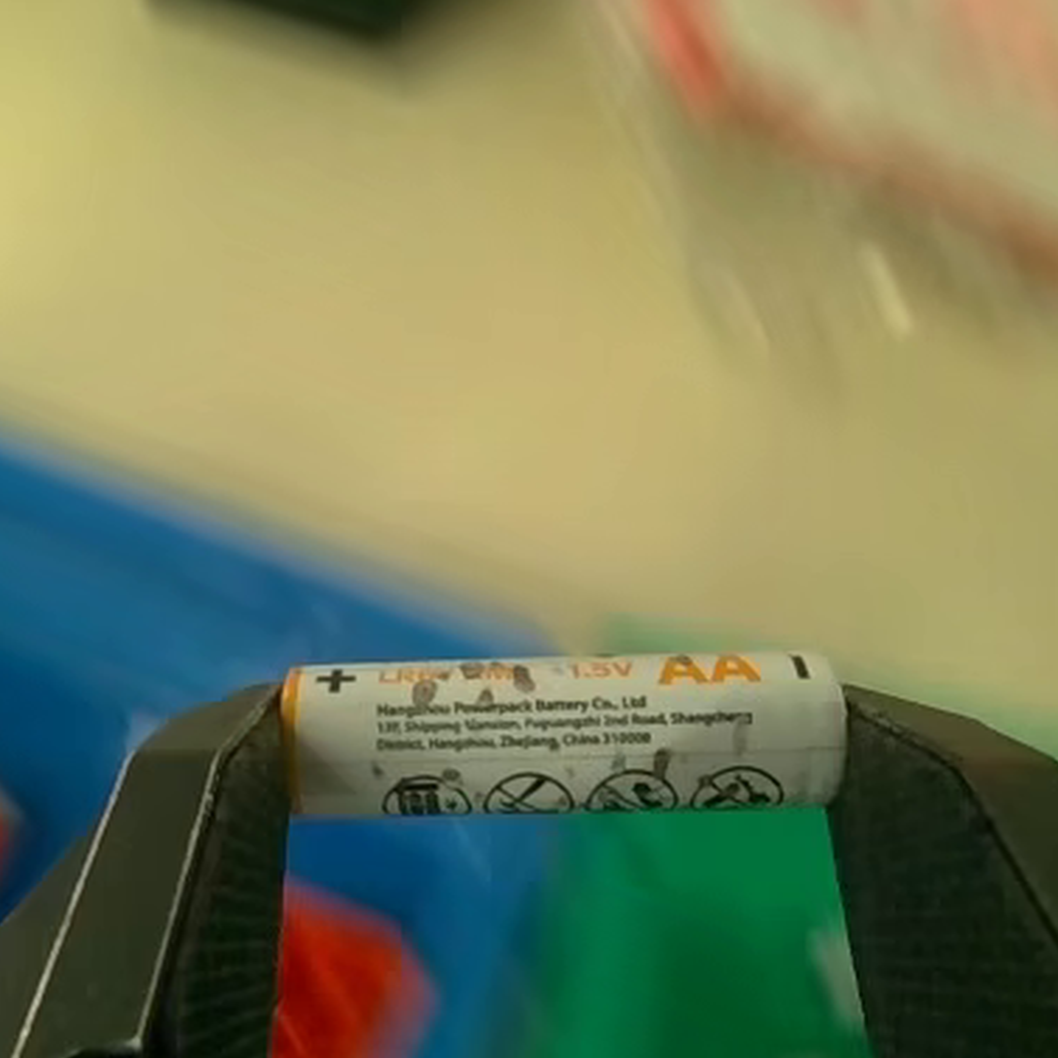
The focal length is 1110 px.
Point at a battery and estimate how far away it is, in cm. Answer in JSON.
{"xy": [562, 733], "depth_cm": 9.4}
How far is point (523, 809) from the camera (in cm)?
9.5
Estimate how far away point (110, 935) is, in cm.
6.4
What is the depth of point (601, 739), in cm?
9.3
